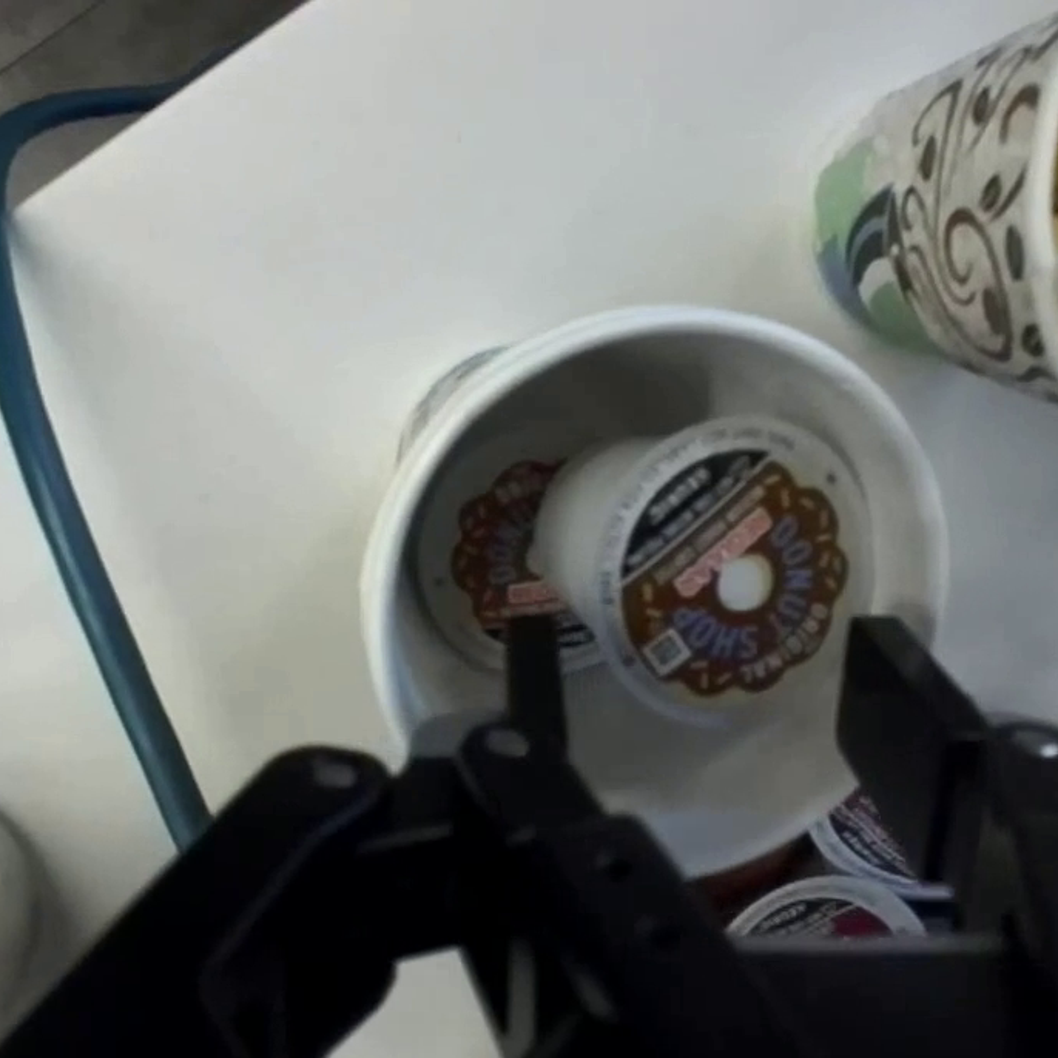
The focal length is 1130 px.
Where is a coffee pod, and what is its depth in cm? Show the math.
Position in the image: (702, 529)
Edges: (596, 640), (840, 457)
Span in the image = √((840 - 596)² + (640 - 457)²) = 305 px
Physical span ≈ 4.9 cm
Distance from the camera = focal length × physical span / span in the image = 1130 × 4.9 / 305 = 18.2 cm
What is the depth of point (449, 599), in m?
0.218
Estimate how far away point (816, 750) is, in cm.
18.4
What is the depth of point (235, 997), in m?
0.090
